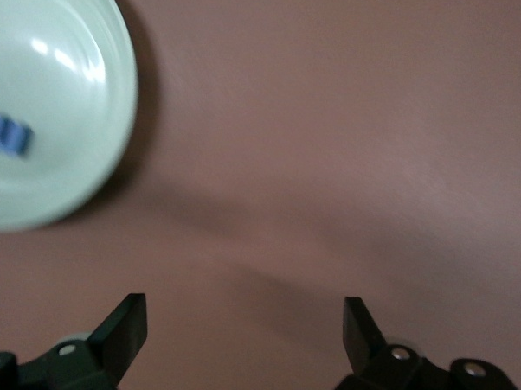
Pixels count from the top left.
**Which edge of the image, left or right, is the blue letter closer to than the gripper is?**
left

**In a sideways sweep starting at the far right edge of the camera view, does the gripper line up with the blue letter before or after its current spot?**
after

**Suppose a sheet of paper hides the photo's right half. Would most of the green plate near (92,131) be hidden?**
no

